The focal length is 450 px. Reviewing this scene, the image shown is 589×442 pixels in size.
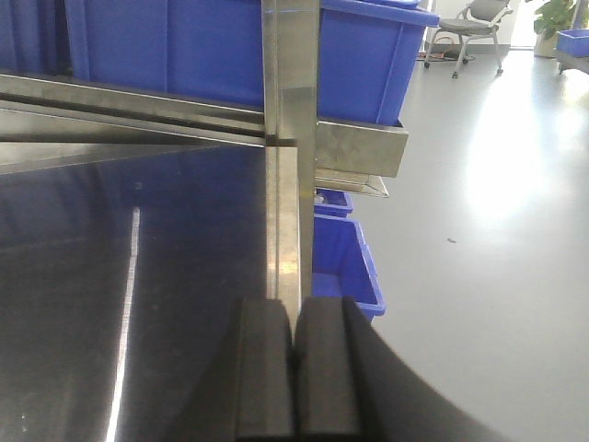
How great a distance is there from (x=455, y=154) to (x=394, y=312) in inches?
62.85

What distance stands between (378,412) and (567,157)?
3280 mm

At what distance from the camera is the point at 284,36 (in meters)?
0.53

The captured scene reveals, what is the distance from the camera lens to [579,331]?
1525 mm

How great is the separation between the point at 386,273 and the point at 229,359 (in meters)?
1.73

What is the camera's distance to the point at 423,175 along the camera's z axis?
2.56 meters

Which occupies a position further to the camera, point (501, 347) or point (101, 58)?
point (501, 347)

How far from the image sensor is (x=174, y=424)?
0.07m

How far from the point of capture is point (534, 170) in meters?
2.65

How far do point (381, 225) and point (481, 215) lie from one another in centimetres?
50.2

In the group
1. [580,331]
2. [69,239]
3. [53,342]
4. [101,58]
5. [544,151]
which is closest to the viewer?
[53,342]

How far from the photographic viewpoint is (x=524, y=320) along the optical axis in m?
1.55

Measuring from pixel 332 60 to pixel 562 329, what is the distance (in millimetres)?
1396

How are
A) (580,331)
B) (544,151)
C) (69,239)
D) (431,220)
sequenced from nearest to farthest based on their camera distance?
(69,239) → (580,331) → (431,220) → (544,151)

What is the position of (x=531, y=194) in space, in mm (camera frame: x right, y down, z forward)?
(1224, -61, 2367)

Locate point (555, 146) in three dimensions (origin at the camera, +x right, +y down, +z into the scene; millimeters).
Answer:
(1713, -393, 3012)

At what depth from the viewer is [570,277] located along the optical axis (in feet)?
5.82

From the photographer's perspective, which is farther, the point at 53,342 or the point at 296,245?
the point at 296,245

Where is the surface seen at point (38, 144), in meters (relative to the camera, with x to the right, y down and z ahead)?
(-0.308, -0.075, 0.553)

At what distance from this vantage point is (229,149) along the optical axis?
1.846ft

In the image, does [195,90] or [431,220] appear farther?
[431,220]

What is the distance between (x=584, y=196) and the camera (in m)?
2.38

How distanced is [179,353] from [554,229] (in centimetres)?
217.6
